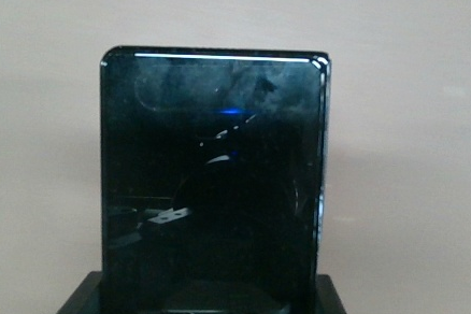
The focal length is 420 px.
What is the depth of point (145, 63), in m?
0.12
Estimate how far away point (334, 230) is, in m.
0.25
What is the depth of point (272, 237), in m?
0.13
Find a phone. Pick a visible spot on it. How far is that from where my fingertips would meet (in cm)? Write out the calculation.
Where the fingertips would meet: at (212, 289), depth ≈ 16.4 cm
Phone: at (214, 131), depth ≈ 12.6 cm
Ahead = object depth - fingertip depth = 12.6 - 16.4 = -3.8 cm
Right of the fingertips ≈ 0.3 cm
Down from the fingertips ≈ -6.2 cm
Distance = √(ahead² + right² + down²) = √((-3.8)² + 0.3² + (-6.2)²) = 7.3 cm
